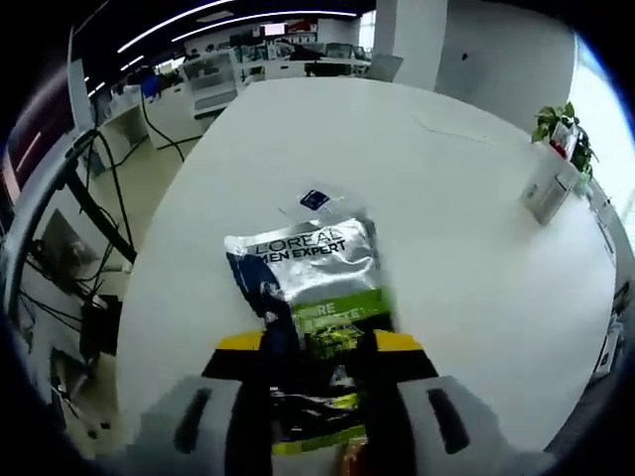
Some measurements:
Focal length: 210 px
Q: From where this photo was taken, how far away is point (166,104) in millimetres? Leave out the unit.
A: 1384
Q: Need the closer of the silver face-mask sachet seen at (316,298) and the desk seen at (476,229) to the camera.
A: silver face-mask sachet
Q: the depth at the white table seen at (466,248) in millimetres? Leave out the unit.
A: 169
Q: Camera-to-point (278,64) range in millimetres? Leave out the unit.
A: 1481
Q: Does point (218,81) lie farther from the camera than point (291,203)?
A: Yes
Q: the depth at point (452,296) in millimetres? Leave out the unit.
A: 141
